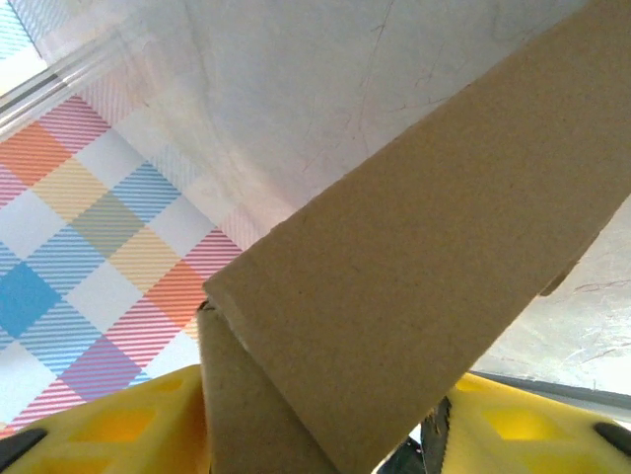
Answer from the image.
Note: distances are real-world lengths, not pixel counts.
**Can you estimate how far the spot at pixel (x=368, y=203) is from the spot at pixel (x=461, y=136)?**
28 mm

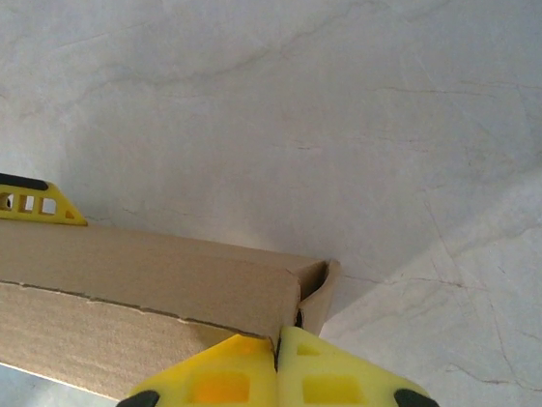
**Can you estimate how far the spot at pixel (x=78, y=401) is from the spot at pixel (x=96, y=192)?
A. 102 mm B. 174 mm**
B.

